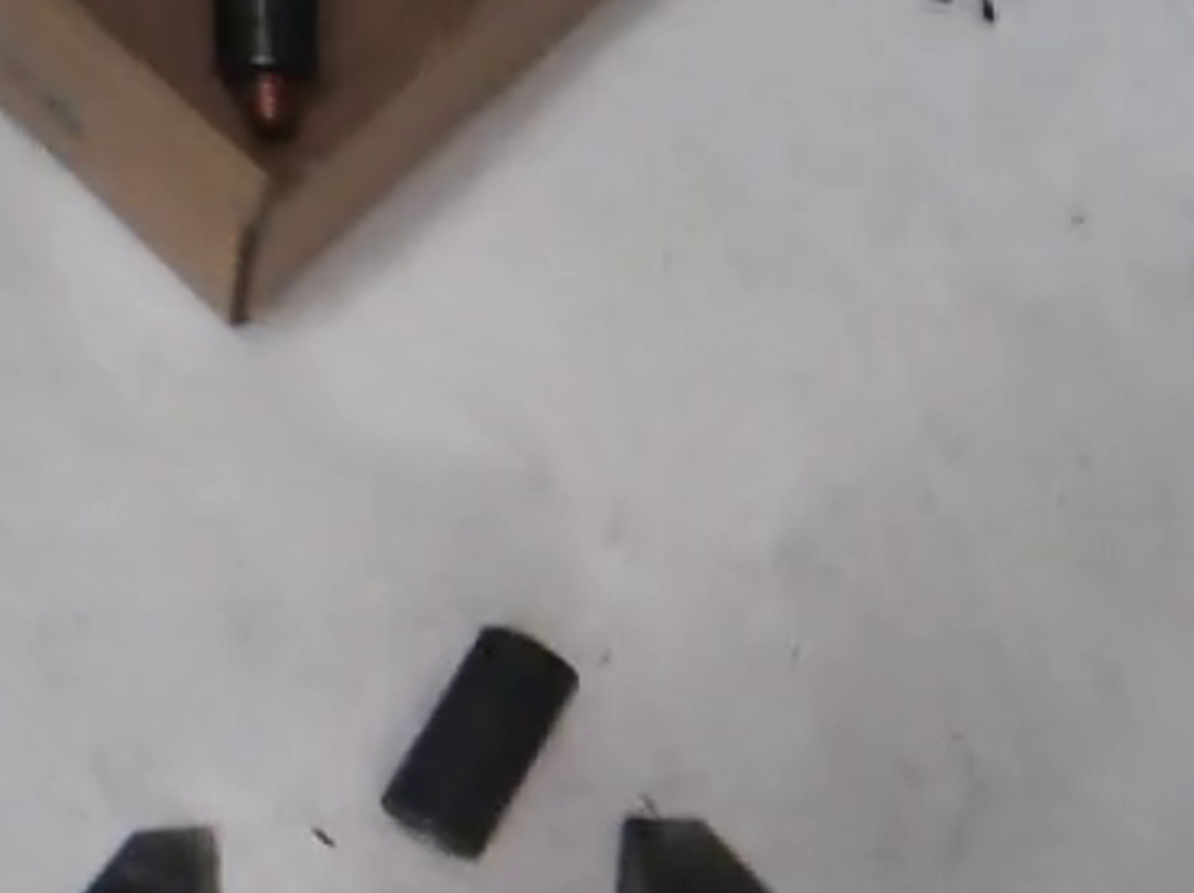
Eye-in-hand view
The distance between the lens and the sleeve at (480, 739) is 233 mm.
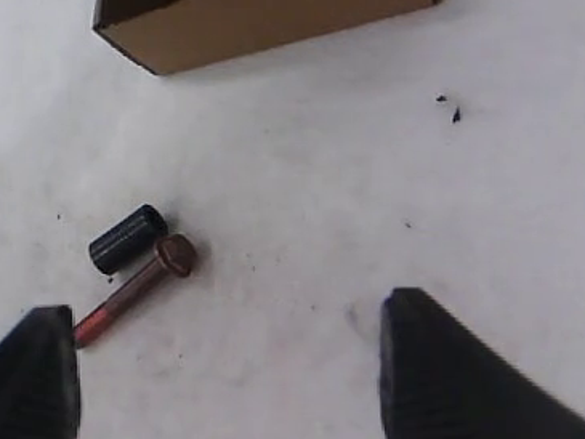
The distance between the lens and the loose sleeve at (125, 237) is 343 mm.
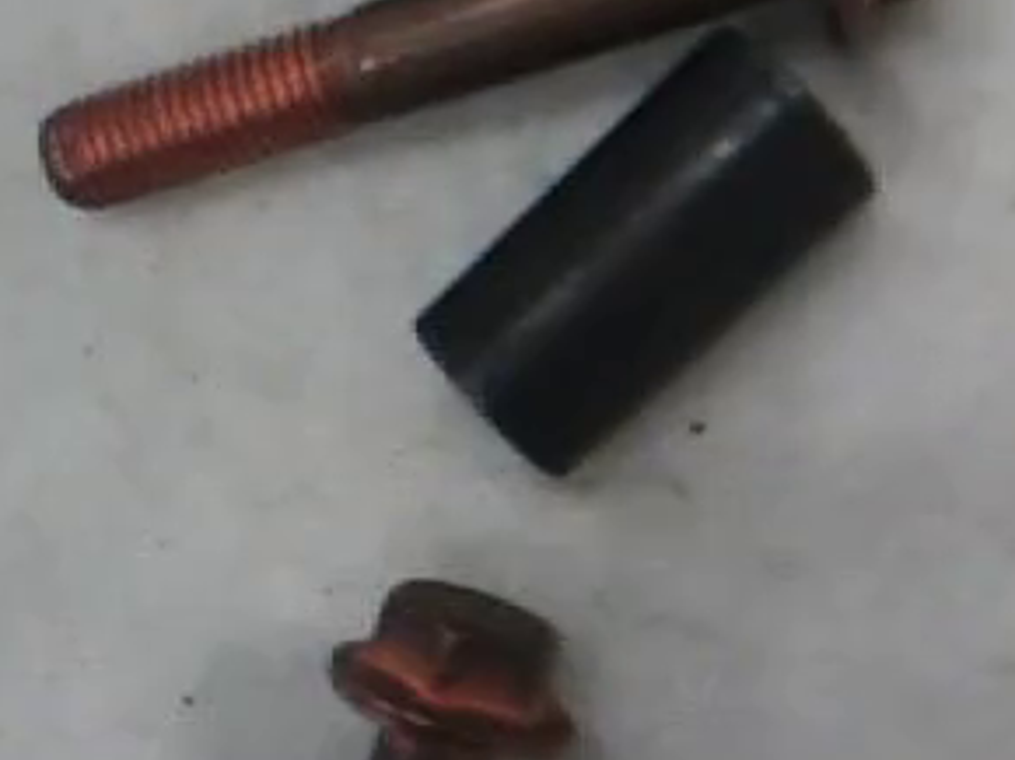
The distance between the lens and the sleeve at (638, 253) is 129 mm.
